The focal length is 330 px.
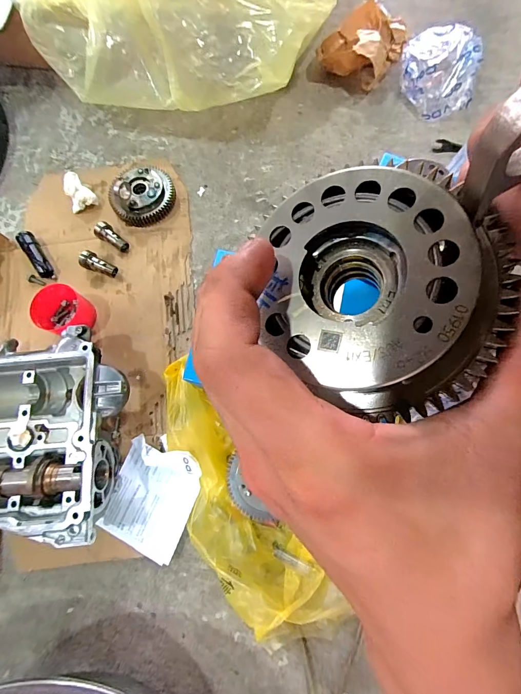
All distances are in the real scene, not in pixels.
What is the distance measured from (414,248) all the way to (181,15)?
512 mm

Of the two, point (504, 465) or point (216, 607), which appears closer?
point (504, 465)

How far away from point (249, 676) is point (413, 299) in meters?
0.47

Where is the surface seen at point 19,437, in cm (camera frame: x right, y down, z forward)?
(-26.5, 10.0, 36.5)

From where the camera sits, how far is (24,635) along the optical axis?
0.39 meters

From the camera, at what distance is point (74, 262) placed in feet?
1.66

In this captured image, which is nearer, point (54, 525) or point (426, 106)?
point (54, 525)

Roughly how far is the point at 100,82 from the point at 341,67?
14.95 inches

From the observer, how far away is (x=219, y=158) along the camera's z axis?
0.55 m

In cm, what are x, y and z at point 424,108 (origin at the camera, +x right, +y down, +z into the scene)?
(27.2, -39.5, 54.8)

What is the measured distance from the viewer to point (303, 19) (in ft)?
1.42

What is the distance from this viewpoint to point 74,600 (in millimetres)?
389

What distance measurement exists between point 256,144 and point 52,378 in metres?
0.48

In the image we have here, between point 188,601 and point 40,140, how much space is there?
2.466ft

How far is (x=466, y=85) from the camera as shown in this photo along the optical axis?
20.97 inches

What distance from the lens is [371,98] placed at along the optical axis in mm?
577

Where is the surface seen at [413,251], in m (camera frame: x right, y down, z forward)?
(0.046, -0.028, 0.099)

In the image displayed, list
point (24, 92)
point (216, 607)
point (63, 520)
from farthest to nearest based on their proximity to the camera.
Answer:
point (24, 92), point (216, 607), point (63, 520)

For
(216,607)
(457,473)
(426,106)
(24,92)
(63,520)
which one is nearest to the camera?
(457,473)

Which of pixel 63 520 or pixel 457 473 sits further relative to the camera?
pixel 63 520

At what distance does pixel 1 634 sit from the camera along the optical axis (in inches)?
15.32

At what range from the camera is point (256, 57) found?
0.42 meters

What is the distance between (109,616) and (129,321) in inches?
14.25
